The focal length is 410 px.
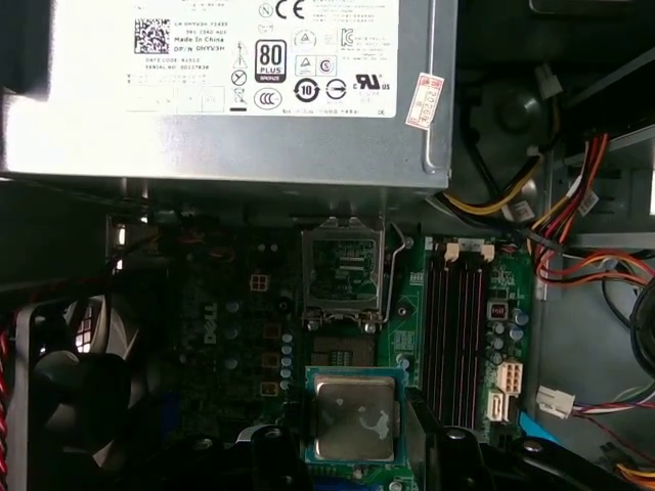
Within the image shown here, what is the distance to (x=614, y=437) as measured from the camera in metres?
0.263

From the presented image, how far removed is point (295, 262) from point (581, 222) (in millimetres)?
182

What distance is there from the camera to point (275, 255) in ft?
0.817

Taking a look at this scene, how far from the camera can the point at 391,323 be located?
0.254 meters

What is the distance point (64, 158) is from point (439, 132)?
106 millimetres

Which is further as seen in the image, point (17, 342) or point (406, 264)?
point (406, 264)

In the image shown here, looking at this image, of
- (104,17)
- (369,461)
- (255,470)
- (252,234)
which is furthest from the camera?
(252,234)

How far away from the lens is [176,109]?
11.4cm

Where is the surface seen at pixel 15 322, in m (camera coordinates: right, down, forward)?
(-0.090, 0.021, 0.115)

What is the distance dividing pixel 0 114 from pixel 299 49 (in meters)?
0.087

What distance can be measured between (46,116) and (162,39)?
4.0cm

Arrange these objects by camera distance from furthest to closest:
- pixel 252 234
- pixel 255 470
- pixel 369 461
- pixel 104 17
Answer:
pixel 252 234
pixel 369 461
pixel 104 17
pixel 255 470

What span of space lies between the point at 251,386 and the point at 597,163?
0.763ft

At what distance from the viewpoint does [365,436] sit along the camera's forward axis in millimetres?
155

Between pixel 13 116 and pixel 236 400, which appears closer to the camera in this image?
pixel 13 116

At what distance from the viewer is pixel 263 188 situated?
13.2 centimetres

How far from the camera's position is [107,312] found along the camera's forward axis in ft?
0.568

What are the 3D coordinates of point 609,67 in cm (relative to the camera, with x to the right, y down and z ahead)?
(16.8, -11.0, 23.9)

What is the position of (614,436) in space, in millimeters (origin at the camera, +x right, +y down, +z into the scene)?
(187, 121, 261)

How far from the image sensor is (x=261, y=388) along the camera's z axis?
24.9 centimetres

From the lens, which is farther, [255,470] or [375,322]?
[375,322]

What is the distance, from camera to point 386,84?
0.367ft

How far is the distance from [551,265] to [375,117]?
7.07 inches
